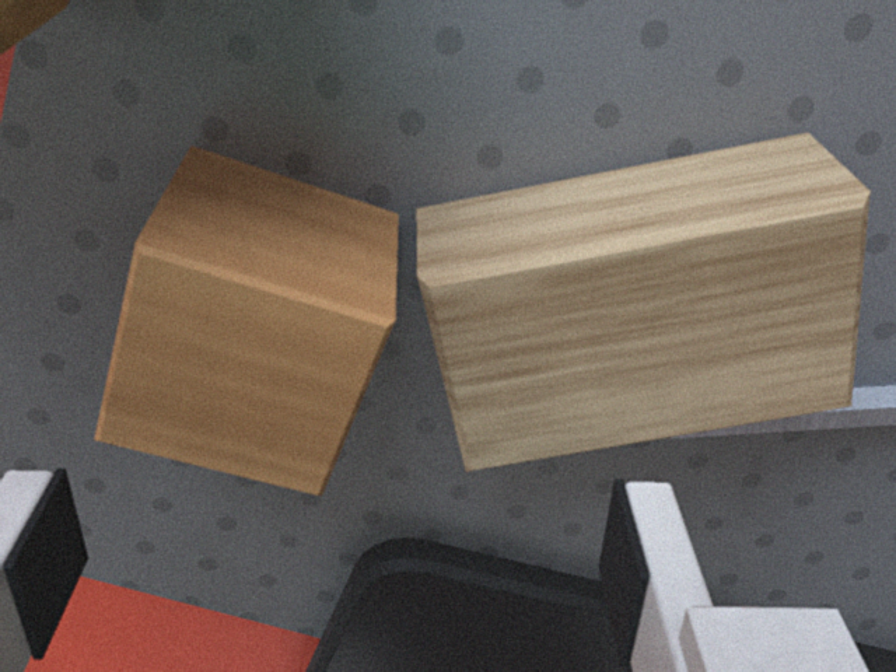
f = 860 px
Give the depth of the block at pixel column 646, row 300 relative to the camera.
0.110 m
Do I correct left or right to get aligned with the point at column 739, row 77?
right
Is the cube at pixel column 251, row 324 within a radius of 0.08 m around the gripper fingertips? Return a boolean.
true
Do we move right or left to line up with the block at pixel column 646, row 300?
right
Tell me the along-axis distance from the gripper's tips to the point at column 318, row 601.
0.029 m
How much left-right adjustment before the fingers are lined up with the point at column 525, row 125?
right: 0.026 m
right of the claw: the point at column 318, row 601? Return a boolean.
false
